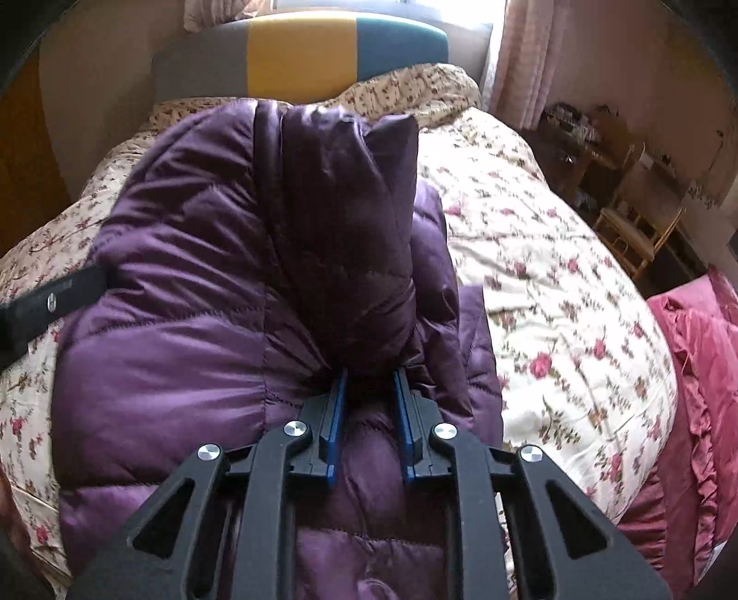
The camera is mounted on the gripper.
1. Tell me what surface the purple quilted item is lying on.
It is lying on a bed with white floral bedding.
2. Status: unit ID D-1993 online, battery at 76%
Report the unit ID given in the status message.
D-1993
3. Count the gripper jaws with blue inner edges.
Two
4. Can you see whether the spot at pixel <581, 185> or the spot at pixel <168, 272> is farther from the camera? Answer in a sentence.
Comparing how far the spot at pixel <581, 185> and the spot at pixel <168, 272> are from the camera, the farther is the spot at pixel <581, 185>.
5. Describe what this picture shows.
A gripper with two black jaws is holding or reaching into a puffy purple quilted garment on a bed with floral bedding.
